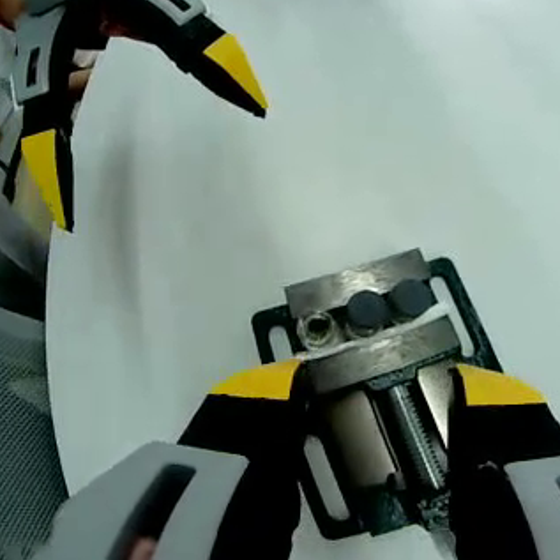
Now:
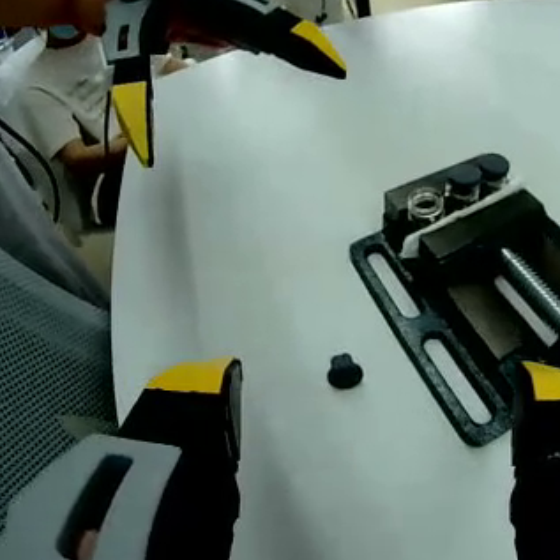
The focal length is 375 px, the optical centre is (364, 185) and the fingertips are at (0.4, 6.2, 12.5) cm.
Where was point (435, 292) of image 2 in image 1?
[316, 407]
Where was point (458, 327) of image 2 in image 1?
[333, 443]
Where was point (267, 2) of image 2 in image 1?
[188, 7]
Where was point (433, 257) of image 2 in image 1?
[313, 388]
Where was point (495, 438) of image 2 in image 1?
[357, 533]
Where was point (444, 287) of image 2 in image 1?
[323, 409]
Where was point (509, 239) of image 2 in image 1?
[405, 380]
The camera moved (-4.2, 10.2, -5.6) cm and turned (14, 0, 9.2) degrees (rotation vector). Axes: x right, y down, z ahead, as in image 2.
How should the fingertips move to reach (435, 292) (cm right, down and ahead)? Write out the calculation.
In image 1: (316, 407)
Lens distortion: too large to triangulate
Depth ~ 19.9 cm
Right of the camera ~ 3.9 cm
Down from the camera ~ 5.9 cm
From the fingertips = (right, down, depth) - fingertips = (3.9, 5.9, 19.9) - (0.4, 6.2, 12.5) = (3.5, -0.3, 7.4) cm
Between the fingers? no
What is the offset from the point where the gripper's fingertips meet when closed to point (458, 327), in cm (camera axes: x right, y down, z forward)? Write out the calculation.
In image 1: (333, 443)
Lens distortion: too large to triangulate
Depth ~ 18.5 cm
Right of the camera ~ 5.0 cm
Down from the camera ~ 7.5 cm
From the fingertips = (right, down, depth) - fingertips = (5.0, 7.5, 18.5) - (0.4, 6.2, 12.5) = (4.6, 1.3, 6.0) cm
Between the fingers? no
